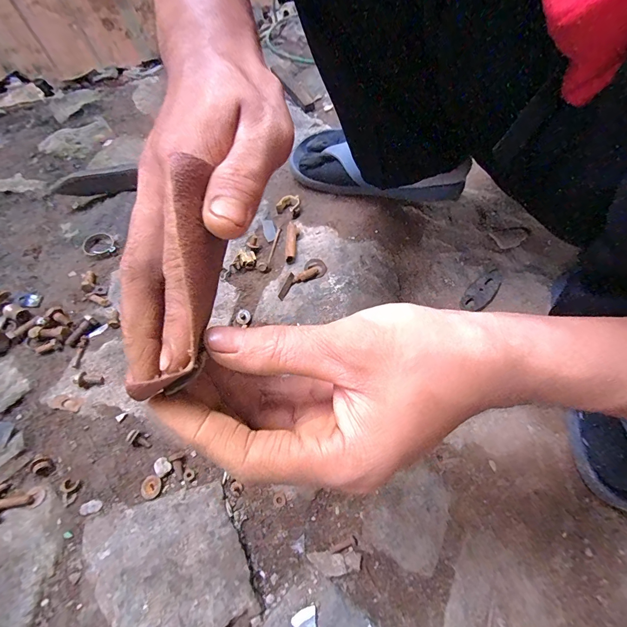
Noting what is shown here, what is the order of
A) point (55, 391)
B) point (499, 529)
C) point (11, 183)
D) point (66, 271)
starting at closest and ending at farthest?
point (499, 529) < point (55, 391) < point (66, 271) < point (11, 183)

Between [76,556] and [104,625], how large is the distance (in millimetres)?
58

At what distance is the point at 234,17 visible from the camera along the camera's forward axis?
0.164 meters

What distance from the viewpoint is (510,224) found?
0.491 metres

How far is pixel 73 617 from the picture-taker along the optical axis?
0.884 feet

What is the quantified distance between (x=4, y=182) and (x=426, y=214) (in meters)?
0.632

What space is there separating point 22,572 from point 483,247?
1.925 feet

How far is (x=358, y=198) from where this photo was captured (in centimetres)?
52.0

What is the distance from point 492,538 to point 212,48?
1.318 ft

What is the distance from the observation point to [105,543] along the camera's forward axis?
11.52 inches

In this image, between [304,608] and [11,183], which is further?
[11,183]

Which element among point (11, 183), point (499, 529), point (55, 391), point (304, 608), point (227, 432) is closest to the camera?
point (227, 432)

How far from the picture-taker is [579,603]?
279 mm

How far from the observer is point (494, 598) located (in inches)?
11.03

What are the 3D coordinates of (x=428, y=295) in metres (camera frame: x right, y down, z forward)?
(0.142, -0.022, 0.429)

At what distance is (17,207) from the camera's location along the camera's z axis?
0.504m

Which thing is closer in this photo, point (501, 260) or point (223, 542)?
point (223, 542)

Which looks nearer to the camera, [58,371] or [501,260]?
[58,371]

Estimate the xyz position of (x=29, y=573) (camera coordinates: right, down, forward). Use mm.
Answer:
(-230, 211, 281)

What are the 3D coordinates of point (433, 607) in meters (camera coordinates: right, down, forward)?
(0.095, 0.233, 0.275)

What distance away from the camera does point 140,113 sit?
63.4 centimetres

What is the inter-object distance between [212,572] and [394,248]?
40.3cm

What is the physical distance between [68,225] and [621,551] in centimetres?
70.4
